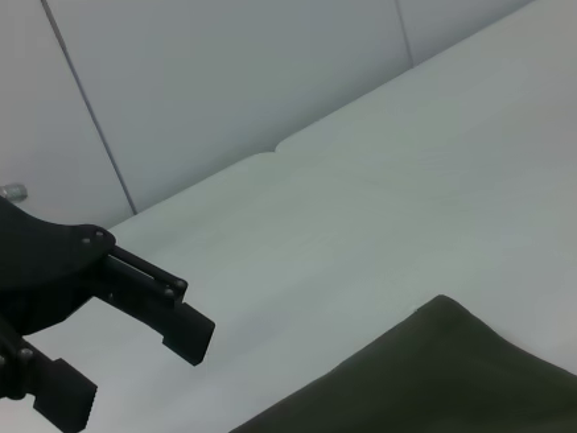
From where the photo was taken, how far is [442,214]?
1.986 feet

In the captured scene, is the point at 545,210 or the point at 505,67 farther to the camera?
the point at 505,67

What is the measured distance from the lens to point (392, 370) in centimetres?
45.8

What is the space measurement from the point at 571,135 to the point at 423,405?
32.2 cm

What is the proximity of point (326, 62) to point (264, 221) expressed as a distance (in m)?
0.277

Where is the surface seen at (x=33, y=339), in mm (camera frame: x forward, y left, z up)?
(631, 202, -98)

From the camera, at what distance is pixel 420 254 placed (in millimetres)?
565

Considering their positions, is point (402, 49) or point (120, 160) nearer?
point (120, 160)

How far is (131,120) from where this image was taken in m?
0.802

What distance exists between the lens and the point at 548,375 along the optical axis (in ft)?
1.380

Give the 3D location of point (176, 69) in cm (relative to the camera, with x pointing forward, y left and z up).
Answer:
(81.2, 11.5, 15.0)

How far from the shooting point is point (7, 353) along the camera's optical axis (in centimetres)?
28.6

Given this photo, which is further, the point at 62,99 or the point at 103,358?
the point at 62,99

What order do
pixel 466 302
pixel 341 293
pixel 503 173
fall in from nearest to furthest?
pixel 466 302 < pixel 341 293 < pixel 503 173

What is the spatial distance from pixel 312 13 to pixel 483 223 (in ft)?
1.286

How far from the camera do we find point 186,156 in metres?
0.841

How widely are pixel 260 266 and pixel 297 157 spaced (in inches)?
7.95

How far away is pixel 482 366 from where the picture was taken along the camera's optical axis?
1.449ft

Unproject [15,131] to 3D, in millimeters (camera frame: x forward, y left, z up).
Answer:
(750, 259, 81)

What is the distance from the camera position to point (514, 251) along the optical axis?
0.532 metres

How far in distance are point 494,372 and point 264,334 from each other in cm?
16.2

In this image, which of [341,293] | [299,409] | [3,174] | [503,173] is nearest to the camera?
[299,409]

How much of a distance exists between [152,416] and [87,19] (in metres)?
0.421
